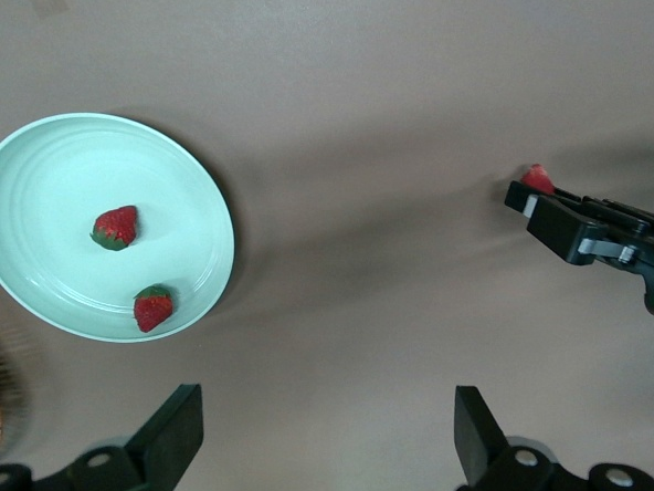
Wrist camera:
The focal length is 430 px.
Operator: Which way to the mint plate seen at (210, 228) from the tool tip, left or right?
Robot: The answer is left.
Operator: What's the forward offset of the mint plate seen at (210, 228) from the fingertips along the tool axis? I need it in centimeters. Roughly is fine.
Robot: 21 cm or so.
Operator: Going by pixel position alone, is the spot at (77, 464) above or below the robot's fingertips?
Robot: The spot at (77, 464) appears below the robot's fingertips in the image.
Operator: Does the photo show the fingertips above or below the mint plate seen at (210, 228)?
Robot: The fingertips appear below the mint plate seen at (210, 228) in the photo.
